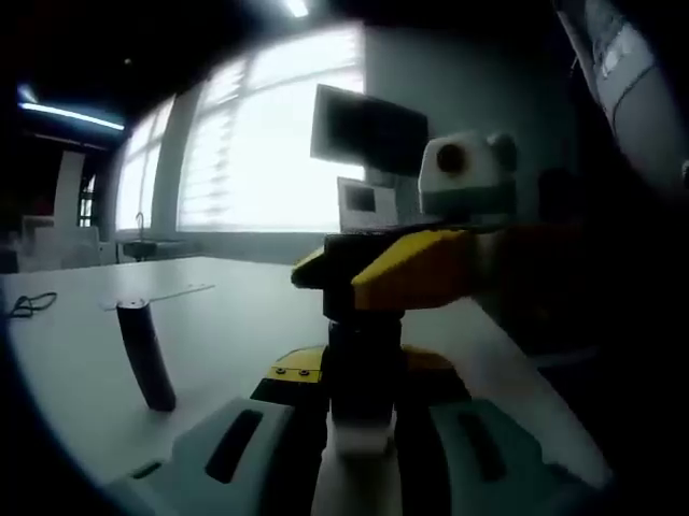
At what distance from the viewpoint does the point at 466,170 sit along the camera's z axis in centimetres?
15.1

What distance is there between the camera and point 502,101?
34.66 inches

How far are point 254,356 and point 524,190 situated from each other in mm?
1289

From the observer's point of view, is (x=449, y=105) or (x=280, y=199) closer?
(x=449, y=105)

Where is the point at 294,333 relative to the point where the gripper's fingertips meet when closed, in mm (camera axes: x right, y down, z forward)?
(-80, 66, 178)

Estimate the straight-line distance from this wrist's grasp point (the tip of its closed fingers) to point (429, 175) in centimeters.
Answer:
14.2

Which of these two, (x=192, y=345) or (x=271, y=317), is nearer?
(x=192, y=345)

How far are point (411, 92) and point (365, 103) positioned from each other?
0.40m

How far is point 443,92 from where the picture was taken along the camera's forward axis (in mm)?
1004

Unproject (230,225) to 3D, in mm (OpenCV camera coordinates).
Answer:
(-885, -197, 1486)

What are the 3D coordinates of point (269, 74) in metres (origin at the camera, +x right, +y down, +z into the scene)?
(-0.677, -1.457, 1.350)

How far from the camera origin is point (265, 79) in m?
1.36

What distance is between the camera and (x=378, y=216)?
1.04 m

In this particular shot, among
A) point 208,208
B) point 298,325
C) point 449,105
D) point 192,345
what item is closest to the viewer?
point 192,345

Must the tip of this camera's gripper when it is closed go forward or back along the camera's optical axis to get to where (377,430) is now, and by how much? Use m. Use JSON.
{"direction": "back", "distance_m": 0.032}

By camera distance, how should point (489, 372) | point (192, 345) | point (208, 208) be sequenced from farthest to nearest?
point (208, 208)
point (192, 345)
point (489, 372)

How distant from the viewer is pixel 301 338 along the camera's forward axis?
28.7cm

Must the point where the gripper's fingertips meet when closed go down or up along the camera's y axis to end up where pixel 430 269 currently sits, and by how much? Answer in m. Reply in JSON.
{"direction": "up", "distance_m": 0.044}

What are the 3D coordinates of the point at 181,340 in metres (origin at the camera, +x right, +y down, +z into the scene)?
(-0.230, 0.119, 0.224)

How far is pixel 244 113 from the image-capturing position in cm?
142.4

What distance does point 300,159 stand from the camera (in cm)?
130.5

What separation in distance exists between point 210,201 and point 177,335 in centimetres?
167.4

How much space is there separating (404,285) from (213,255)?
1852 mm

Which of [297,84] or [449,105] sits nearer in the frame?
[449,105]

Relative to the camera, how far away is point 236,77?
1.45m

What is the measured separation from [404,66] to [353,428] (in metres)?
1.63

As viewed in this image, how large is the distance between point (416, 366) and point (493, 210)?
5.11 inches
